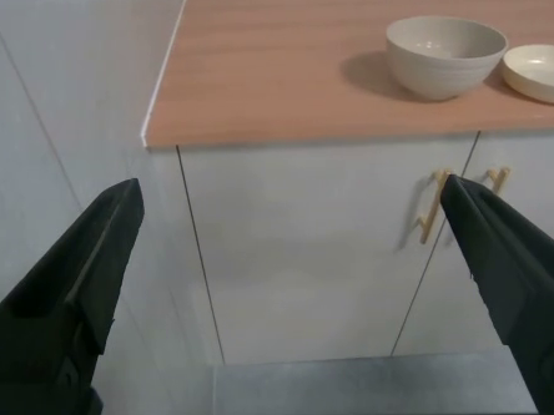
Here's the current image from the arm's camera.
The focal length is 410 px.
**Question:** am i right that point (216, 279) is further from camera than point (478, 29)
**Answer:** Yes.

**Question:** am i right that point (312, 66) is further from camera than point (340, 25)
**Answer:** No.

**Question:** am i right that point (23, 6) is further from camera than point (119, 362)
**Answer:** No.

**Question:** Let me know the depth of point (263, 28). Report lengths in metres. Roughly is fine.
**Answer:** Approx. 0.68 metres.

